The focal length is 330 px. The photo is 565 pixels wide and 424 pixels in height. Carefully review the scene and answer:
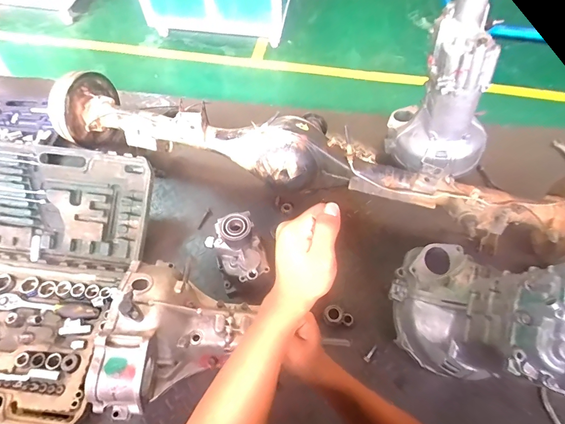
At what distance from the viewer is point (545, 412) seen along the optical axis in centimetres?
73.6

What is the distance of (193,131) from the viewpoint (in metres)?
0.93

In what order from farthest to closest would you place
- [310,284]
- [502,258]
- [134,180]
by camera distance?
[502,258], [134,180], [310,284]

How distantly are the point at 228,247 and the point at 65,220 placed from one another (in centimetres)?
43.9

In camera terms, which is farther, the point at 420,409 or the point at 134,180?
the point at 134,180

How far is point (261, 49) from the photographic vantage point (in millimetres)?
2630

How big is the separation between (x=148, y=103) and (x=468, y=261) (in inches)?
46.72

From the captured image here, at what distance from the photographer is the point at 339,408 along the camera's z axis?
1.395 ft

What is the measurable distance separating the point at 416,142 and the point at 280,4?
209.6 centimetres

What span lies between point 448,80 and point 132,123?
0.90 meters

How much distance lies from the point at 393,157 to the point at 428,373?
65.3 centimetres

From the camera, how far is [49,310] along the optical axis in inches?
31.17

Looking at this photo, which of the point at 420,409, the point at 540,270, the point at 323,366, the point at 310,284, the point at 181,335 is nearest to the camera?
the point at 310,284

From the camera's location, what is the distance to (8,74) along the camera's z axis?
4.837 feet

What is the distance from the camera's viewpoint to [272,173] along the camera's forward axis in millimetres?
891

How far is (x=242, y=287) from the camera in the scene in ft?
2.80

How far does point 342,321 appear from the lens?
0.82 m

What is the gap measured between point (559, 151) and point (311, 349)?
133.4 centimetres

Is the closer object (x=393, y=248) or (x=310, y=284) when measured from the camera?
(x=310, y=284)

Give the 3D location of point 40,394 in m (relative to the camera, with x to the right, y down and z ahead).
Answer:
(-0.510, 0.385, 0.702)

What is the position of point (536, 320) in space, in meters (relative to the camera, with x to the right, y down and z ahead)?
(0.382, 0.163, 0.490)

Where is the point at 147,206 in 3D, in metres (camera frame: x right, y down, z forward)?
(-0.356, -0.015, 0.873)

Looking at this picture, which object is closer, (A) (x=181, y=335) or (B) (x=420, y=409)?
(A) (x=181, y=335)
